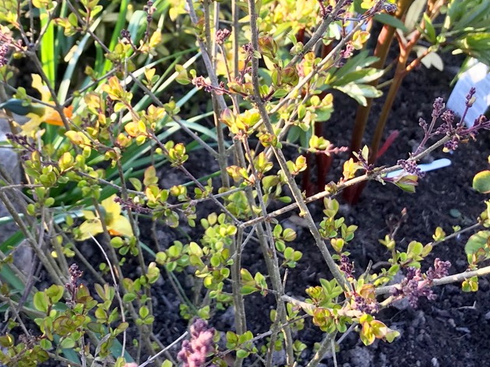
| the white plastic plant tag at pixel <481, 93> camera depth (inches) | 50.2 |
